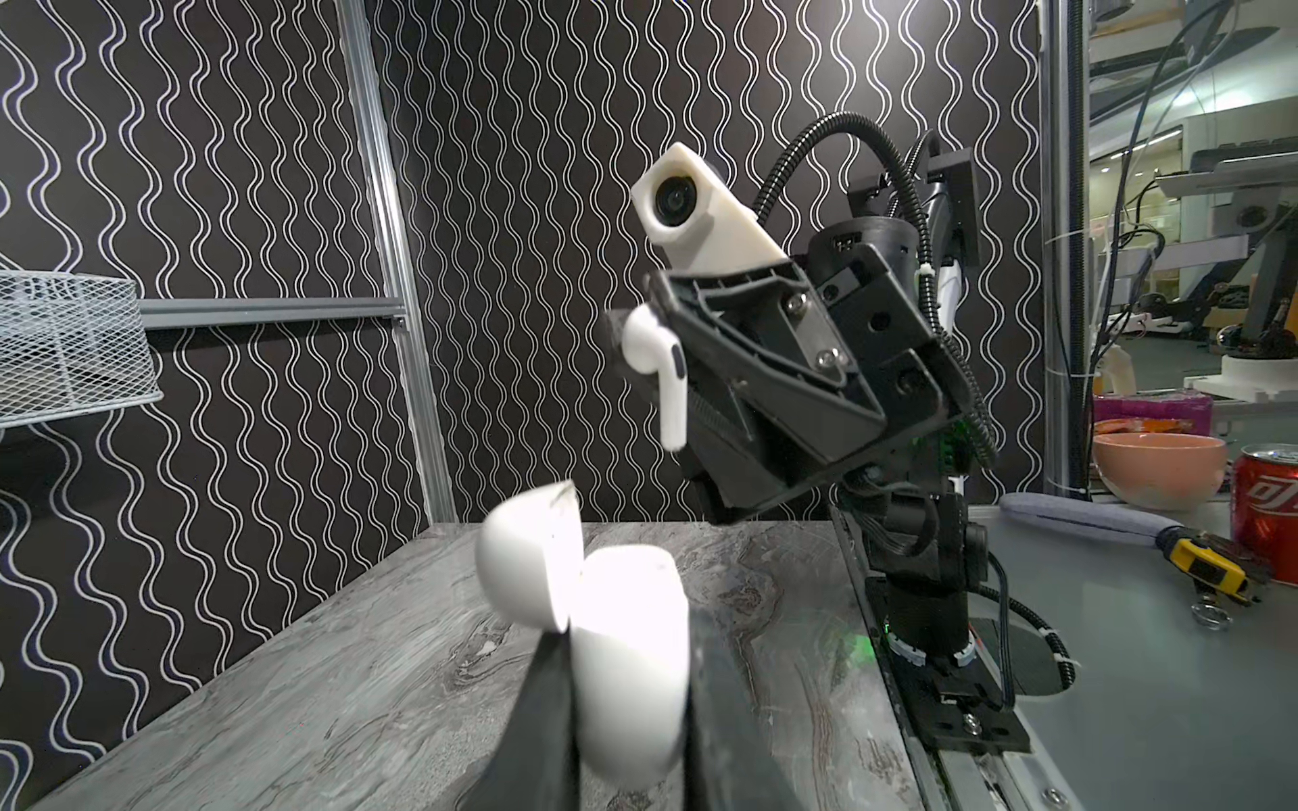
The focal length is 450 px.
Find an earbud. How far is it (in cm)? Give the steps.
Position in the image: (651, 345)
Endpoints: (634, 308), (686, 430)
Apparent span = sqrt((686 - 634)^2 + (430 - 308)^2) = 133 px
Actual span: about 2.9 cm
Distance from the camera = focal length * actual span / apparent span = 450 * 2.9 / 133 = 9.8 cm
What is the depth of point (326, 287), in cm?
74.5
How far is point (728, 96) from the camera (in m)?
0.65
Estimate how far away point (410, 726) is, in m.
0.41
